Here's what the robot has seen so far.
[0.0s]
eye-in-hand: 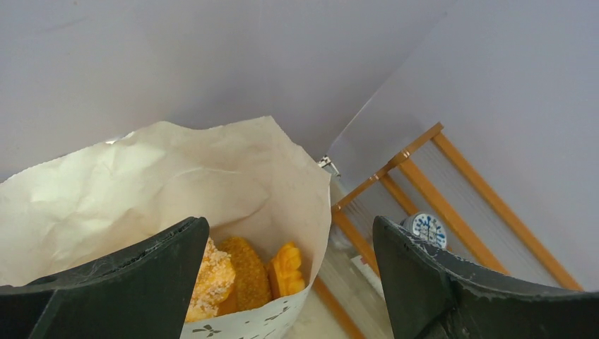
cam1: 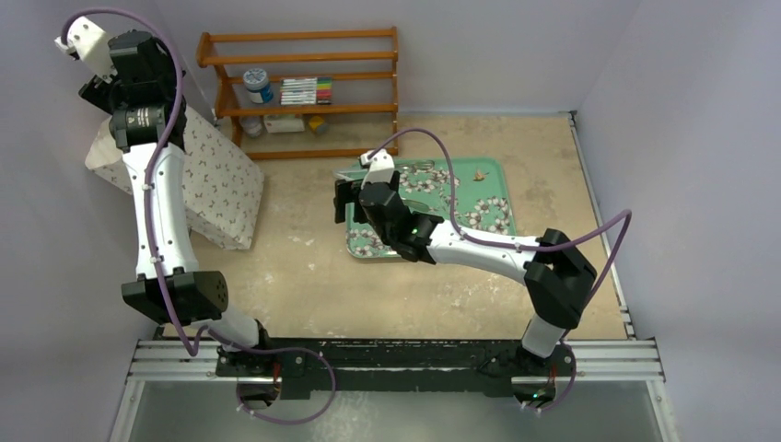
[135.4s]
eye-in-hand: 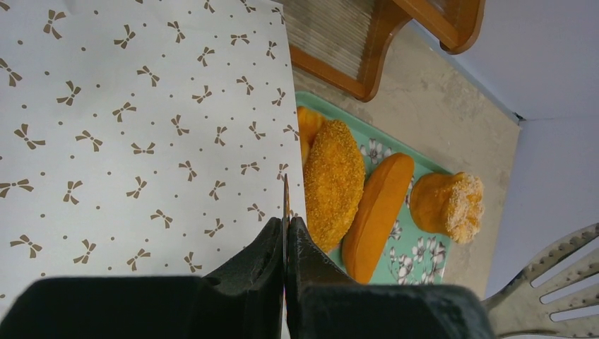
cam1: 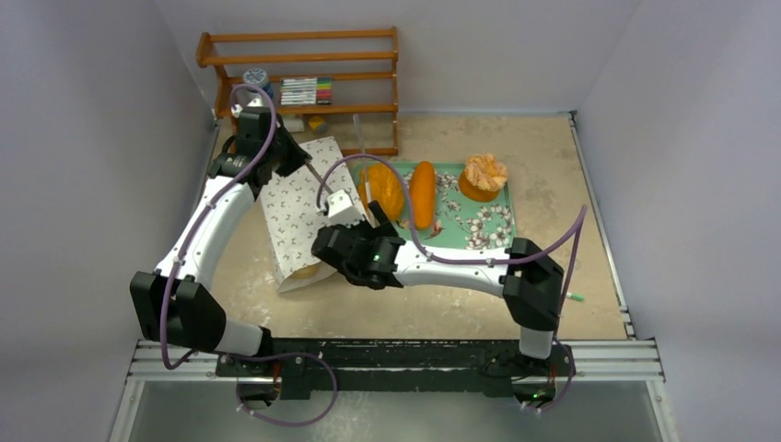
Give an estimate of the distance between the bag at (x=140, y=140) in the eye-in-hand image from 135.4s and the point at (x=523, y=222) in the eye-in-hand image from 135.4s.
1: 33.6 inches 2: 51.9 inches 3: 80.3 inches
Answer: 1
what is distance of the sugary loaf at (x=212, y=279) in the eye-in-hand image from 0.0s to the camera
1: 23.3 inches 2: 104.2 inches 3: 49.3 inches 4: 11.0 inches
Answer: 4
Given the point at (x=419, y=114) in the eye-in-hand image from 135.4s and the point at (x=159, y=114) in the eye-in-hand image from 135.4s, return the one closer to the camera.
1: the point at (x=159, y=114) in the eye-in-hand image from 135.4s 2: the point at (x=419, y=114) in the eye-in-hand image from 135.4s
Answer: 1
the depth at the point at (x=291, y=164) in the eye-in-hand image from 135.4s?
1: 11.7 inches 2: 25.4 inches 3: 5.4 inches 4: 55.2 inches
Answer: 1
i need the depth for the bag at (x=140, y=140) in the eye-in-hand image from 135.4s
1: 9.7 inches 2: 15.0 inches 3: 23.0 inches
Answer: 1
